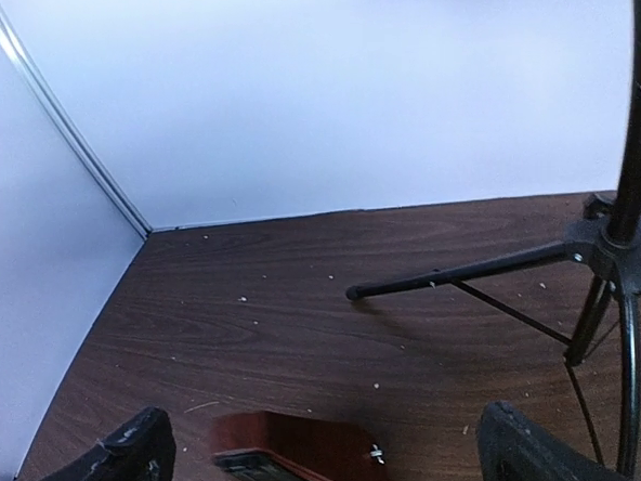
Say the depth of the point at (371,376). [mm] 383 mm
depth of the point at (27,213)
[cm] 56.9 cm
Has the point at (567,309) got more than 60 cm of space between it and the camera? no
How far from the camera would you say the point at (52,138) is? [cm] 61.6 cm
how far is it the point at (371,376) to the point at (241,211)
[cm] 42.4 cm
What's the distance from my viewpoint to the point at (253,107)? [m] 0.517 m
